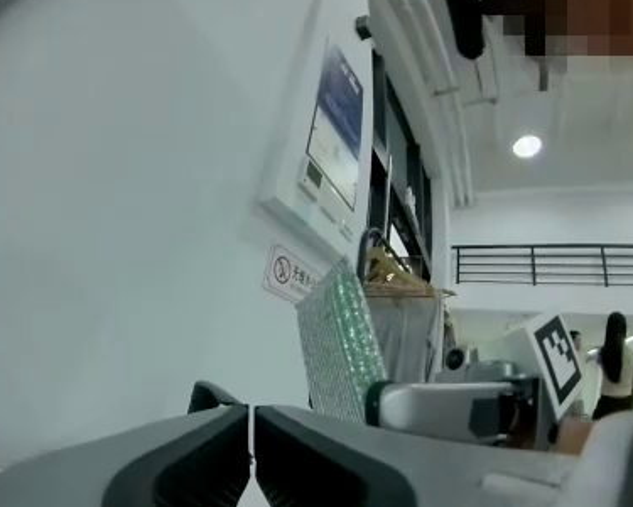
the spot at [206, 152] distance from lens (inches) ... 16.9
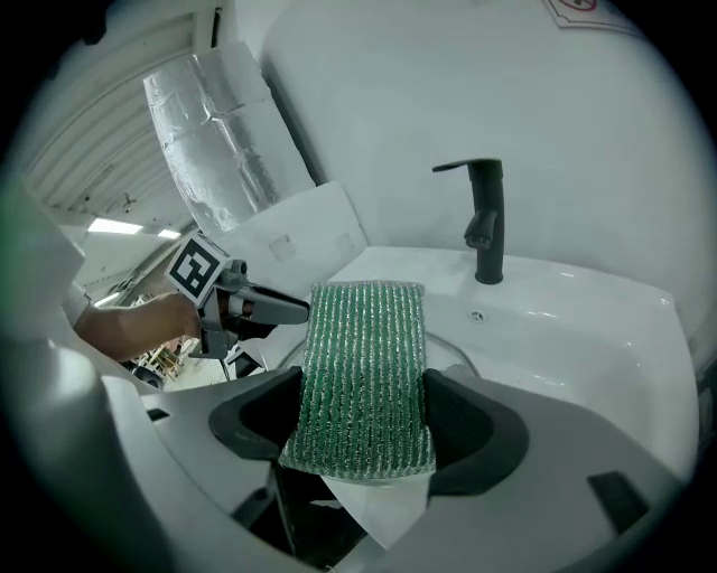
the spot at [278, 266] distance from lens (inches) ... 16.3
